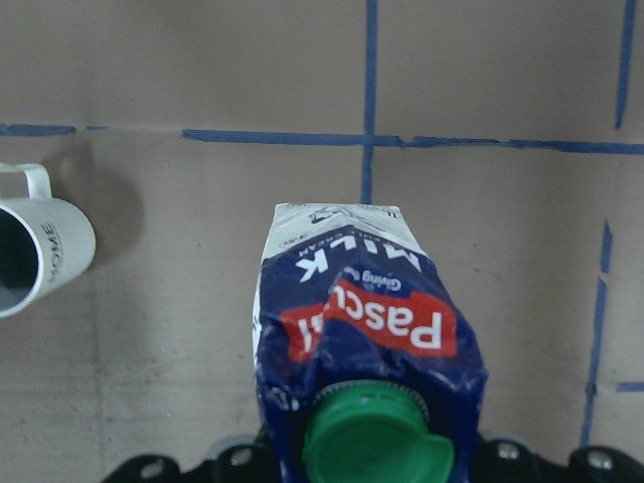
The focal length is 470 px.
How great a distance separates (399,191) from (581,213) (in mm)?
177

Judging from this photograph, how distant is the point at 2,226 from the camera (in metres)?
0.399

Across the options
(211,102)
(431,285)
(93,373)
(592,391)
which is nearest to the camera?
(431,285)

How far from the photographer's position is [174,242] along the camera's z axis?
0.427m

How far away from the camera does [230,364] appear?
0.450 m

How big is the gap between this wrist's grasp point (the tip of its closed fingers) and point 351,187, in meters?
0.290

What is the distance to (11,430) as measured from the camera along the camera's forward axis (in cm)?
44.8

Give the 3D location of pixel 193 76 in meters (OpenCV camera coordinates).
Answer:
(-0.112, -0.144, 0.405)

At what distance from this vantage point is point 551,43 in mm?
418

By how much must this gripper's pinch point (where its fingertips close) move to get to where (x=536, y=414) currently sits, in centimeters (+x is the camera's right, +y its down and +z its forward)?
(20.6, 11.7, 31.7)

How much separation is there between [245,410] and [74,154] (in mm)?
284

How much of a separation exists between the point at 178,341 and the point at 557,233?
1.235 feet

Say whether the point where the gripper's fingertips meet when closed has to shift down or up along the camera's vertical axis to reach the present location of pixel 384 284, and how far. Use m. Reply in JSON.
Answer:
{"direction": "up", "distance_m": 0.046}

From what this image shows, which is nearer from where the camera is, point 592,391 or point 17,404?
point 17,404

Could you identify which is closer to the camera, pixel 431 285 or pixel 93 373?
pixel 431 285

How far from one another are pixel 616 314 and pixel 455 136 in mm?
244

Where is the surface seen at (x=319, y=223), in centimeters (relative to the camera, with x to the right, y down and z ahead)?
(-0.2, -0.8, 19.5)

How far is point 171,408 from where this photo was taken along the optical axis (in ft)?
1.487

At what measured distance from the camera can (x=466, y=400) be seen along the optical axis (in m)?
0.113

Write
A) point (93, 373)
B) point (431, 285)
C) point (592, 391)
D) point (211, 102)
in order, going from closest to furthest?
1. point (431, 285)
2. point (211, 102)
3. point (93, 373)
4. point (592, 391)

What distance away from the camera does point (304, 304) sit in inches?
5.38

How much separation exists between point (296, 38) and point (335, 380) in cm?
36.0

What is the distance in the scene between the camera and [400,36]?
409mm

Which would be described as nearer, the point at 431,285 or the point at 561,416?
the point at 431,285

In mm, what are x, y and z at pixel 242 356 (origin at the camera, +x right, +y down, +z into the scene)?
(-78, 109, 449)

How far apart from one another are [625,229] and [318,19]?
0.350 metres

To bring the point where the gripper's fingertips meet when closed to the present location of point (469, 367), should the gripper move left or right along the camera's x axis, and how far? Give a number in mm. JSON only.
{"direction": "right", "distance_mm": 24}
